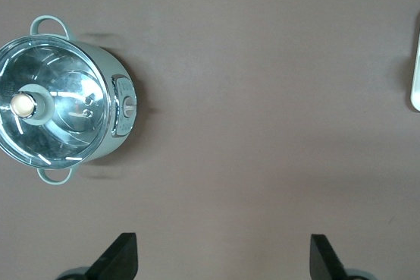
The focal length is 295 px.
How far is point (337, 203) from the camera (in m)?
0.668
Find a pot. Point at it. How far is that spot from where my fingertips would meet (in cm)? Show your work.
Where the fingertips would meet: pixel (223, 250), depth ≈ 16.4 cm
Pot: pixel (60, 100), depth ≈ 58.7 cm
Forward = object depth - fingertip depth = 58.7 - 16.4 = 42.3 cm
Right of the fingertips ≈ -35.4 cm
Down from the fingertips ≈ -14.0 cm
Straight-line distance = sqrt(forward^2 + right^2 + down^2) = sqrt(42.3^2 + (-35.4)^2 + (-14.0)^2) = 56.9 cm
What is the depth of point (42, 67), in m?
0.576
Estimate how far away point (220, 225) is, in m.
0.689
